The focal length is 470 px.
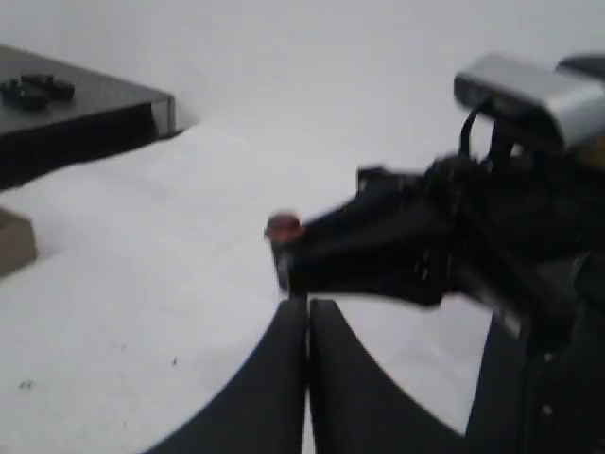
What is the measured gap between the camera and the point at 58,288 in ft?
1.473

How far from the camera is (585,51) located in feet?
1.817

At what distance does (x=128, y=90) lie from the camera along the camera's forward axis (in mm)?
893

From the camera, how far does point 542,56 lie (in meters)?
0.579

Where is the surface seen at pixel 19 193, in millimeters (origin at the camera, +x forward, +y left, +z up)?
(593, 357, 17)

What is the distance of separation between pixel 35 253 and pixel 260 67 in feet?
1.518

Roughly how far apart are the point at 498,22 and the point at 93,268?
1.821 feet

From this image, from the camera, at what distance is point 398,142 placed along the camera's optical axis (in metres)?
0.715

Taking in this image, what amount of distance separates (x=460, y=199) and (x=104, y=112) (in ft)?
2.316

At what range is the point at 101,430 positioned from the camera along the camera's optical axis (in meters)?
0.325

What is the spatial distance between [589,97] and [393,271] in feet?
0.351

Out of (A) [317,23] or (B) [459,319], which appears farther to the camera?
(A) [317,23]

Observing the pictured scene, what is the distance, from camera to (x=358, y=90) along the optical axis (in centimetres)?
71.4

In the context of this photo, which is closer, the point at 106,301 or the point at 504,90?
the point at 504,90

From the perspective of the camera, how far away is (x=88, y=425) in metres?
0.328

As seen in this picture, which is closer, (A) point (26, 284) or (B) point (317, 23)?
(A) point (26, 284)

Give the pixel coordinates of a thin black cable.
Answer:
(466, 133)

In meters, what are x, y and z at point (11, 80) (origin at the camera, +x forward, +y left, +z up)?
(0.749, 0.463, 0.201)
